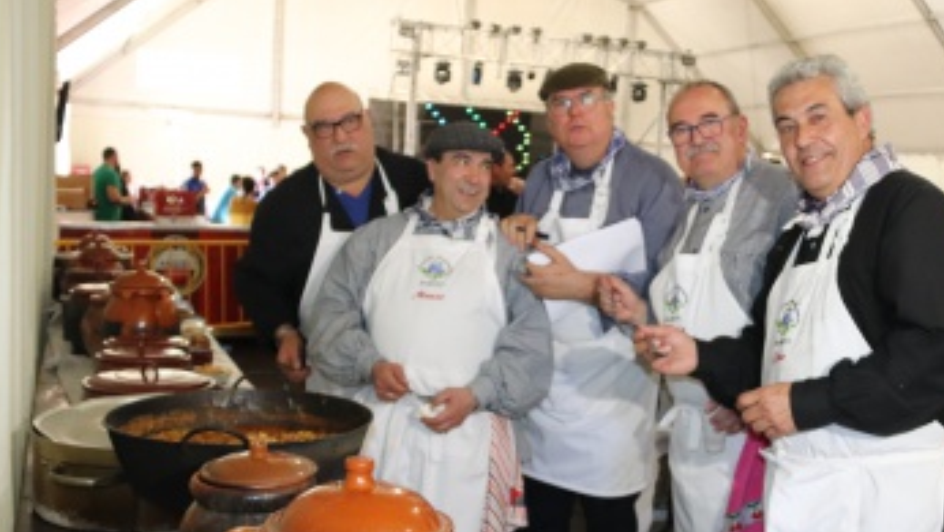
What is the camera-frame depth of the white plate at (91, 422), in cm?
230.7
